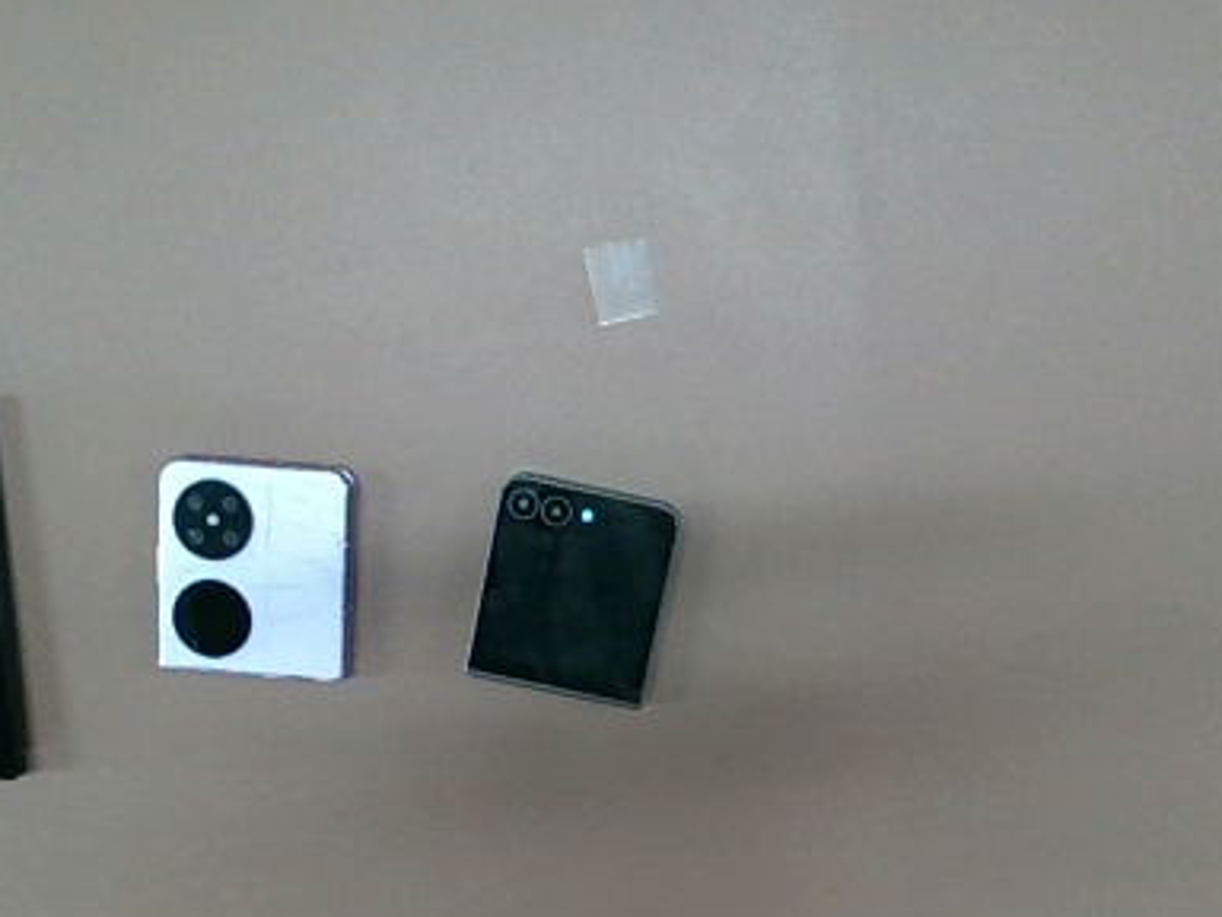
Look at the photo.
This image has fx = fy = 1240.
Question: Is the lilac-white phone at column 256, row 574 sitting left or right of the black folded phone at column 574, row 593 in the photo?
Answer: left

Question: Does the black folded phone at column 574, row 593 measure narrower than 1.9 in?
Answer: no

Question: Is the lilac-white phone at column 256, row 574 too wide to grasp if the fingers open to 2.2 in?
Answer: yes

